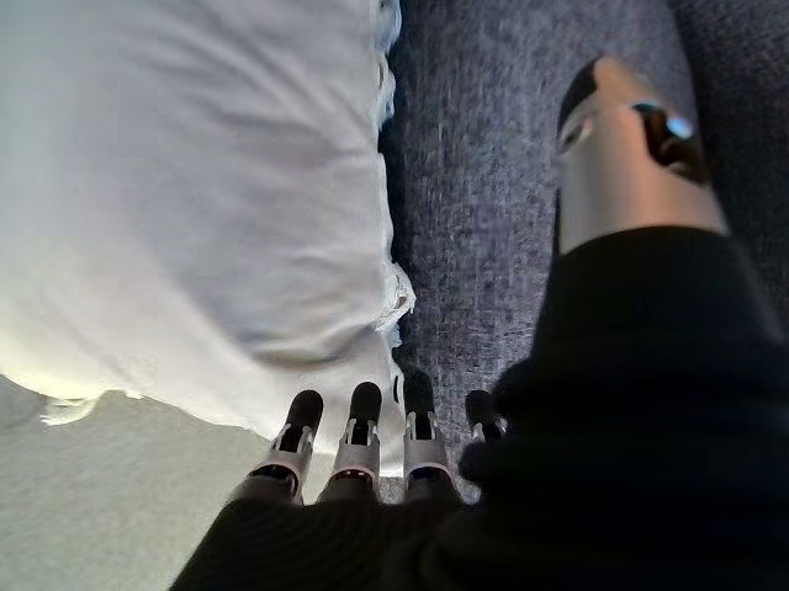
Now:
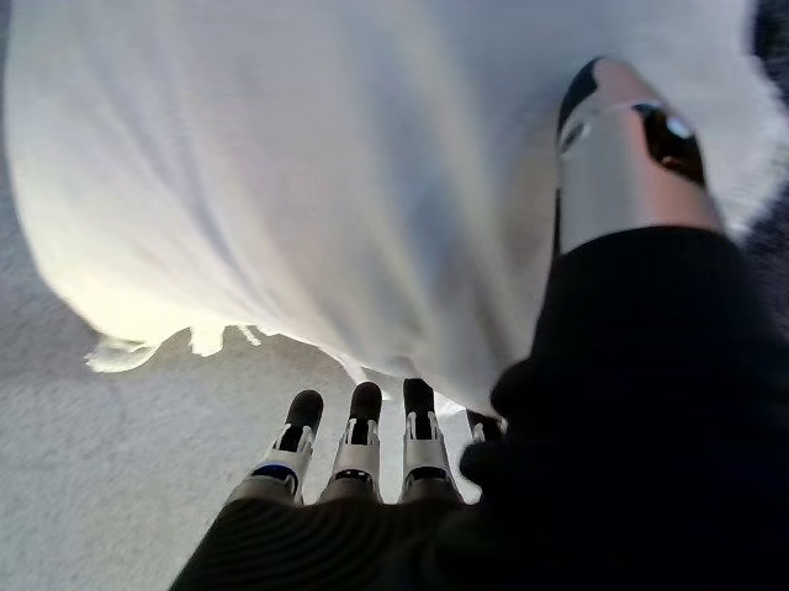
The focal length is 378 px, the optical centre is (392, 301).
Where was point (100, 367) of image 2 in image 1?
[53, 421]
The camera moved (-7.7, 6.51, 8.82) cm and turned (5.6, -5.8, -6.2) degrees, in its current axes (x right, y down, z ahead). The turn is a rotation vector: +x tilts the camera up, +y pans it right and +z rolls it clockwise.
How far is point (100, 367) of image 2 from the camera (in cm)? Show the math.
In image 1: (53, 421)
Lens distortion: small
Corrected for the turn = (53, 421) rotated by (-5.6, 5.8, 6.2) degrees = (96, 417)
Shift in y = 417 - 367 = 50 px
Pixels from centre = 417 - 301 = 116 px
Depth = (focal length * move down - pixels from centre * move ahead) / shift = (378 * 6.51 - 116 * 8.82) / 50 = (2460.78 - 1023.12) / 50 = 1437.66 / 50 = 28.8 cm
